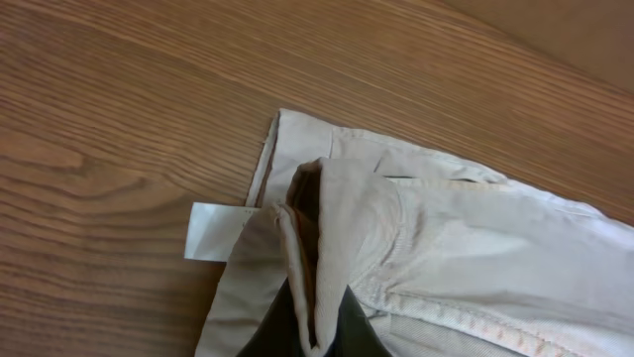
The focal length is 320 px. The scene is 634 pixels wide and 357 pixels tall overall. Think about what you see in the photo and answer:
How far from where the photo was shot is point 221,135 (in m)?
0.233

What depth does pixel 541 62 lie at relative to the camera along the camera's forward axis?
334 millimetres

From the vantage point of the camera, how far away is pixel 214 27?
253mm

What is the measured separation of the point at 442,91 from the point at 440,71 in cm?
2.0

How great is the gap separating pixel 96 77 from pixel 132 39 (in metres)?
0.039

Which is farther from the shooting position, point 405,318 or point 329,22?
point 329,22

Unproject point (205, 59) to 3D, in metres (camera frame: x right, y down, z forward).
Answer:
(-0.086, -0.091, 0.245)

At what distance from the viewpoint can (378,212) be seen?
22.9cm

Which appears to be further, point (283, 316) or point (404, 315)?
point (404, 315)

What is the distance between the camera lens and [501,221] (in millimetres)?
264

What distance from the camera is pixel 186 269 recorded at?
0.206 metres

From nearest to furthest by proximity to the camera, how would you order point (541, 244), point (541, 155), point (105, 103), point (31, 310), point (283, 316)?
point (283, 316) → point (31, 310) → point (105, 103) → point (541, 244) → point (541, 155)

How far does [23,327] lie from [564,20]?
1.535 ft

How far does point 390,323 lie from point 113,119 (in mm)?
235

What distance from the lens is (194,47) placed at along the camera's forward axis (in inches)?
9.64

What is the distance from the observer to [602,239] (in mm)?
285

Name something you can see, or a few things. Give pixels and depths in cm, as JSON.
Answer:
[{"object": "small white label", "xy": [214, 231], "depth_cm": 21.5}]

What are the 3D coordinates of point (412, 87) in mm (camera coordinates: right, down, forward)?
(84, -81, 286)
